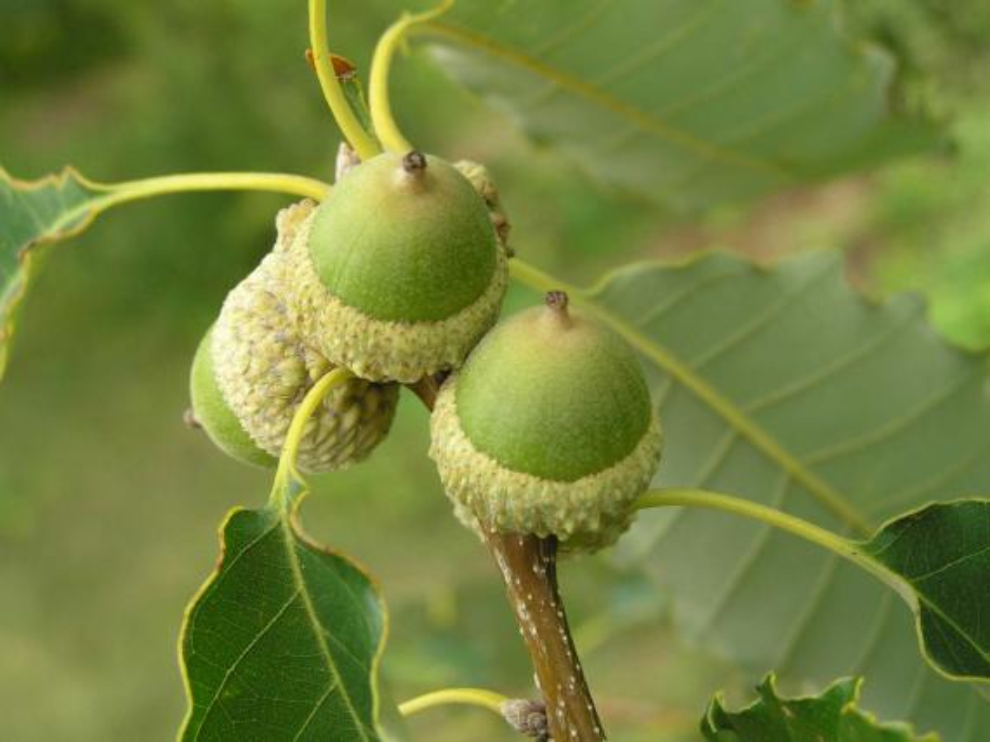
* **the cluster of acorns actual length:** 4 cm
